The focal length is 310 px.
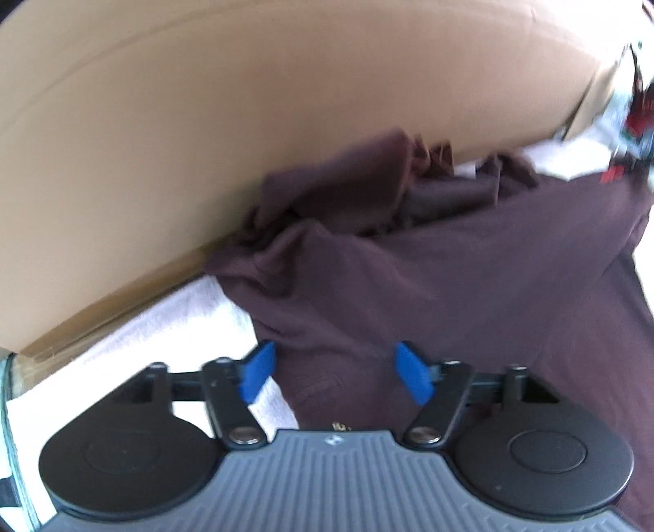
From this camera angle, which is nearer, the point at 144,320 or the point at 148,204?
the point at 148,204

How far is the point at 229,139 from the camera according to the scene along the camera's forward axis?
150 millimetres

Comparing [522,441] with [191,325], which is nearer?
[522,441]

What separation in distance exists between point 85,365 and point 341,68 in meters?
0.276

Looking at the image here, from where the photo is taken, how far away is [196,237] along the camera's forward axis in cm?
19.4

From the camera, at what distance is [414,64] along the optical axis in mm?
159

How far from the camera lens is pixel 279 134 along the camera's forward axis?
6.40 inches

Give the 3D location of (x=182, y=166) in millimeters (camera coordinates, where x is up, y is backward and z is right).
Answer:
(59, -148, -84)

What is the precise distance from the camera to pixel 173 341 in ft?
0.615

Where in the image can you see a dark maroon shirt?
(450, 287)

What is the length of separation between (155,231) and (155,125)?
74mm

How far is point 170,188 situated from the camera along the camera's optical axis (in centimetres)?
15.5

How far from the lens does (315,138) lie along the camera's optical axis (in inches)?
6.96

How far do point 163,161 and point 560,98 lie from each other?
0.414m

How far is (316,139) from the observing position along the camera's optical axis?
177mm

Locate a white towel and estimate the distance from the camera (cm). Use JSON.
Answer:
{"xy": [172, 327], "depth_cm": 19.3}

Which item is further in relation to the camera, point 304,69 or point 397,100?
point 397,100

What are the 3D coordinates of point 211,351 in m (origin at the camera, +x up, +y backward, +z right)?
(-0.051, -0.184, -0.080)

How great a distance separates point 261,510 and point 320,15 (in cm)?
18.1
